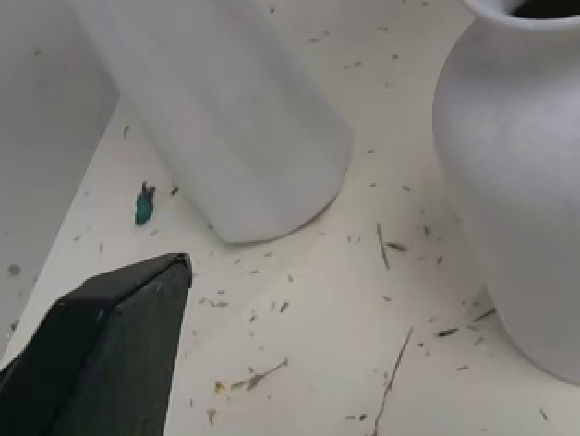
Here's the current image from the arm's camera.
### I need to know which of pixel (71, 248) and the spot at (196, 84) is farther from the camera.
pixel (71, 248)

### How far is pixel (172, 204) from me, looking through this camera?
approx. 29.2 cm

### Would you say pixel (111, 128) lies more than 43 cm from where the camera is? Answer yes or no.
no

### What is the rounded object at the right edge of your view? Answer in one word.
Vase

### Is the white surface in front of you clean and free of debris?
No, it is scattered with small dark bits and twigs.

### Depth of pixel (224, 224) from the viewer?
approx. 24.9 cm

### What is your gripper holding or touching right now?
Nothing that can be seen; the visible dark finger is not gripping anything.

